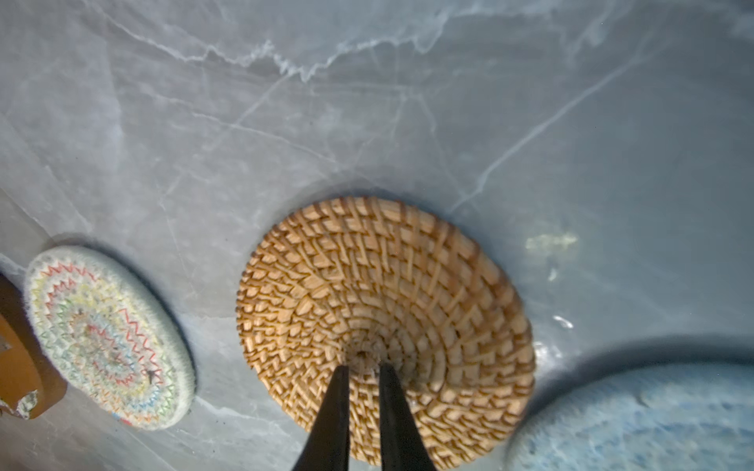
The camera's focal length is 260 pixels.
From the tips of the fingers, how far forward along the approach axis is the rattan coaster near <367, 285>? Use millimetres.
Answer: Roughly 9 mm.
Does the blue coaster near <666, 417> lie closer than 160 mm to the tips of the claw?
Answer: Yep.
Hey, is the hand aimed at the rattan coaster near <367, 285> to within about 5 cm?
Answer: Yep.
